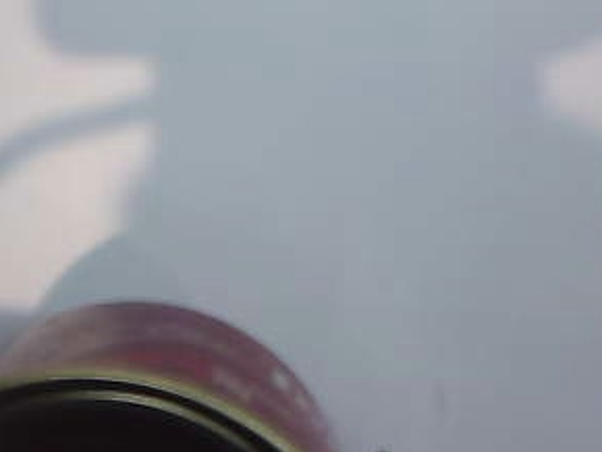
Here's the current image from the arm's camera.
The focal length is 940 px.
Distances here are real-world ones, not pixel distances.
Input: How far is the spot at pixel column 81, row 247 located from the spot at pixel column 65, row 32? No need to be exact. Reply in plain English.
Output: 3 cm
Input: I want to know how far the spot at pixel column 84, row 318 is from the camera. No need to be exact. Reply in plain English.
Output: Somewhere near 12 cm.
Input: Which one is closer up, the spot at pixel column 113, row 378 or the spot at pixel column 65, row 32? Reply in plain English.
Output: Looks like the spot at pixel column 113, row 378.
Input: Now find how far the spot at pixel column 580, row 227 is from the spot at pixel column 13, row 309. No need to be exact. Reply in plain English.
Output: They're about 7 cm apart.
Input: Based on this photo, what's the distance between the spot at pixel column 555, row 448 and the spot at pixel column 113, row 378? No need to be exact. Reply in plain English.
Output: approx 7 cm
